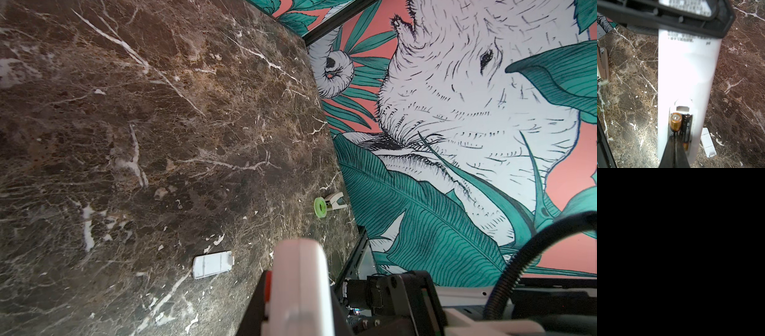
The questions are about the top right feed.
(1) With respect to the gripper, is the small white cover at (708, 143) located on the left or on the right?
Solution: right
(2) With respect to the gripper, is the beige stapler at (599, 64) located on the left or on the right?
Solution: left
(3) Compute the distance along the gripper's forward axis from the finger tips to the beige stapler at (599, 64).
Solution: 25.4 centimeters
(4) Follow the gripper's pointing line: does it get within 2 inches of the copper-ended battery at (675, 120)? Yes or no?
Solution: yes
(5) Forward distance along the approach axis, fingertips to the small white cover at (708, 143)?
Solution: 8.8 centimeters
